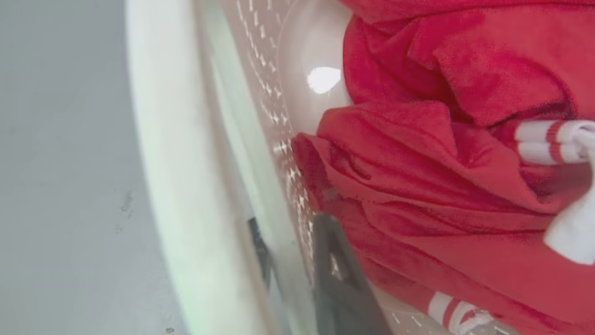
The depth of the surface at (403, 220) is 17 centimetres.
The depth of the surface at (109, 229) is 42 centimetres.
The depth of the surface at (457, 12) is 17 centimetres.
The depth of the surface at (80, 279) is 42 centimetres.
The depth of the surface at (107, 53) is 42 centimetres.
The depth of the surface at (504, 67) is 16 centimetres.
